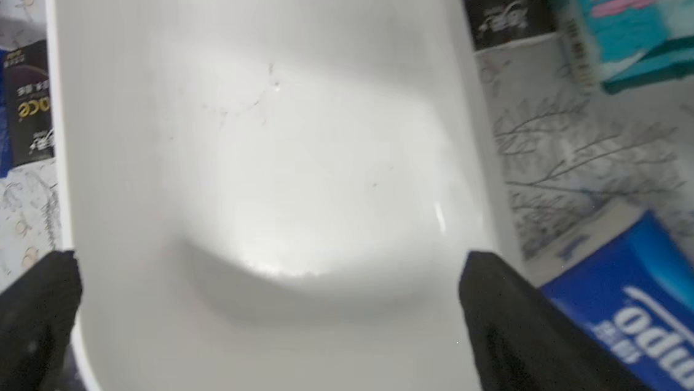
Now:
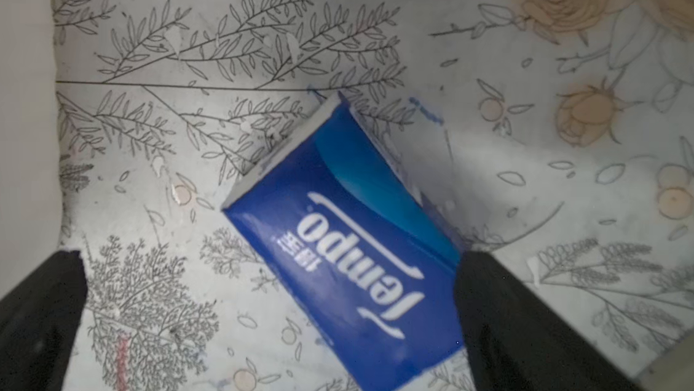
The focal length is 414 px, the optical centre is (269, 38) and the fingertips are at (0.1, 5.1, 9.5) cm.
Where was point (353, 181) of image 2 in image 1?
[673, 284]
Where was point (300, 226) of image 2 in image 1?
[618, 317]
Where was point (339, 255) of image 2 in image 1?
[661, 351]
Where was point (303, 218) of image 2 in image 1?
[620, 310]
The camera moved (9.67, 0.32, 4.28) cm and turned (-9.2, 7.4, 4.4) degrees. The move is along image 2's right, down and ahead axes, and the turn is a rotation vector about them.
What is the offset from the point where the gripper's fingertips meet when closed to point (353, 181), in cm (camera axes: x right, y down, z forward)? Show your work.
In image 1: (673, 284)
Lens distortion: small
Without the rotation = (673, 284) rotated by (9.2, -7.4, -4.4) degrees = (570, 158)
Disparity in x = 570 - 353 = 217 px
Pixels from centre = 570 - 269 = 301 px
Depth = (focal length · move right - pixels from centre · move ahead) / disparity = (414 · 9.67 - 301 · 4.28) / 217 = (4003.38 - 1288.28) / 217 = 2715.1 / 217 = 12.5 cm
Right of the camera ≈ 2.5 cm
Down from the camera ≈ 4.0 cm
Offset = (right, down, depth) - fingertips = (2.5, 4.0, 12.5) - (0.1, 5.1, 9.5) = (2.4, -1.1, 3.0) cm
If I closed now, would that point be between the fingertips? no
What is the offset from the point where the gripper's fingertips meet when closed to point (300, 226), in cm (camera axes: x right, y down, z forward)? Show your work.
In image 1: (618, 317)
Lens distortion: small
Without the rotation = (618, 317) rotated by (9.2, -7.4, -4.4) degrees = (527, 189)
Disparity in x = 527 - 300 = 227 px
Pixels from centre = 527 - 269 = 258 px
Depth = (focal length · move right - pixels from centre · move ahead) / disparity = (414 · 9.67 - 258 · 4.28) / 227 = (4003.38 - 1104.24) / 227 = 2899.14 / 227 = 12.8 cm
Right of the camera ≈ 1.0 cm
Down from the camera ≈ 5.4 cm
Offset = (right, down, depth) - fingertips = (1.0, 5.4, 12.8) - (0.1, 5.1, 9.5) = (0.9, 0.3, 3.3) cm
If I closed now, would that point be between the fingertips? no
